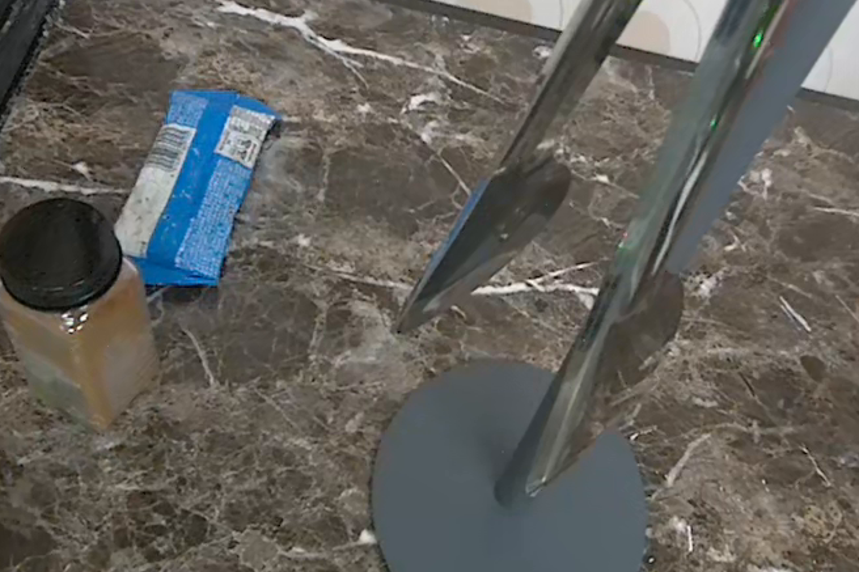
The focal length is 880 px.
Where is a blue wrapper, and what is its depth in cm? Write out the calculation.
Position in the image: (187, 194)
Endpoints: (141, 169), (238, 206)
Size in pixels = sqrt((238 - 141)^2 + (206 - 169)^2) = 104 px
True size ≈ 5.4 cm
Distance = focal length * true size / size in pixels = 880 * 5.4 / 104 = 45.7 cm
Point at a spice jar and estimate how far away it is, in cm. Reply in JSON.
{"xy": [75, 303], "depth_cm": 33.6}
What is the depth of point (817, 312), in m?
0.556
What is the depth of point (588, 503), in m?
0.442
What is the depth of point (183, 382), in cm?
43.0
